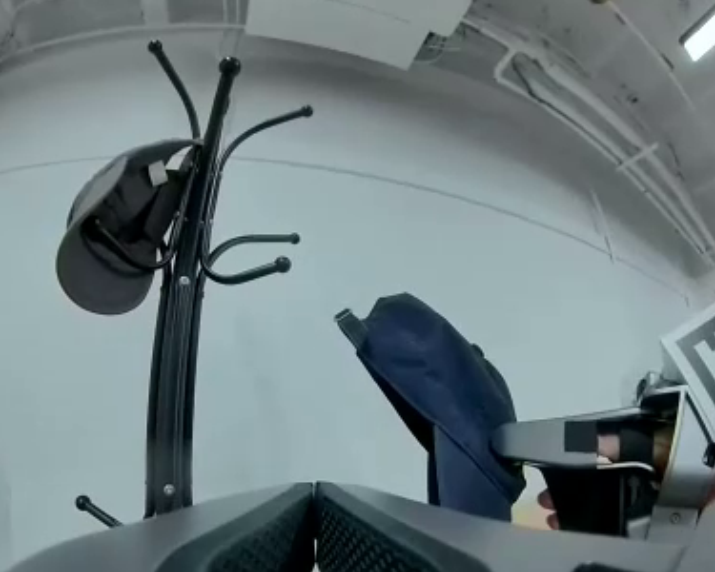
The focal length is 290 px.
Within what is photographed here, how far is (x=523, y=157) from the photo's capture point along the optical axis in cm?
191.2

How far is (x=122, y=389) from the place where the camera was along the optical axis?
66.5 centimetres

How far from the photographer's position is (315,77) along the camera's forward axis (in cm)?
156.0

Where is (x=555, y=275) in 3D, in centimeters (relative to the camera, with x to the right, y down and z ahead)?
(114.1, -9.6, 155.5)

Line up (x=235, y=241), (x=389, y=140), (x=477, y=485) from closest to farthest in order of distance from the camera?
(x=477, y=485) < (x=235, y=241) < (x=389, y=140)

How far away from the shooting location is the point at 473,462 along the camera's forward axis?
0.166 m

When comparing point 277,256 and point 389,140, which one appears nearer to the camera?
point 277,256

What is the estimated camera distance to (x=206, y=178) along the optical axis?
394 mm

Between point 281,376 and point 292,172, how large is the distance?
33.69 inches

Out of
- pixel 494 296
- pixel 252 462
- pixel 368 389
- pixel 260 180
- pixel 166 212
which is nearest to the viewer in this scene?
pixel 166 212

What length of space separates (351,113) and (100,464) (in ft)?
6.186

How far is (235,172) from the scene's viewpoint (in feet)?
3.679

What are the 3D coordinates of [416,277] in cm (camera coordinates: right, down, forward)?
(24.3, -3.8, 120.0)

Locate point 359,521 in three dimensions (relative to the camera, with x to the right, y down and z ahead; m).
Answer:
(0.003, 0.070, 0.069)

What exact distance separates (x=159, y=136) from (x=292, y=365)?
1.178 meters

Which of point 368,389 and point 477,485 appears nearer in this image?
point 477,485

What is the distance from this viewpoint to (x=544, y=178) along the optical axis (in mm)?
1911

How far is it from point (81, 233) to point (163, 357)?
167 millimetres

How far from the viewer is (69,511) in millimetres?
435

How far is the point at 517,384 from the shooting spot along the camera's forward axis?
1180mm

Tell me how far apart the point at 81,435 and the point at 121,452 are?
14.9 cm

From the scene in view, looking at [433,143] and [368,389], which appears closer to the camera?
[368,389]

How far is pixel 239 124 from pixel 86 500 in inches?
58.52
